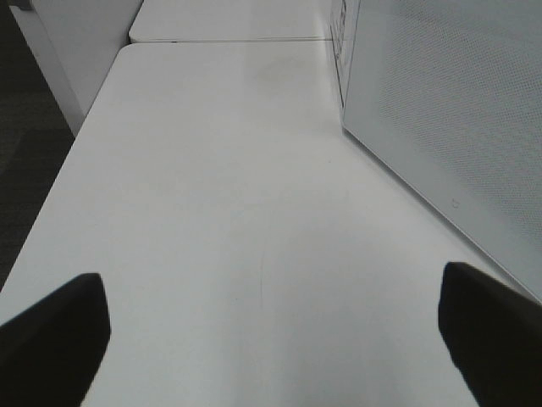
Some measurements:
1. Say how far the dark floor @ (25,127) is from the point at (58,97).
153.6 cm
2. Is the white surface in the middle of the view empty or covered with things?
Empty
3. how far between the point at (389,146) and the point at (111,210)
32.2 cm
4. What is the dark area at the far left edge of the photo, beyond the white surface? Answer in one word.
Floor
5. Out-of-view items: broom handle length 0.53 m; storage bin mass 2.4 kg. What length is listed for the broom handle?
0.53 m
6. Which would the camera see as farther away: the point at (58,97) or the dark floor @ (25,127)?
The dark floor @ (25,127)
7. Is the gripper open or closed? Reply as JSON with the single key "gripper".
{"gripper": "open"}
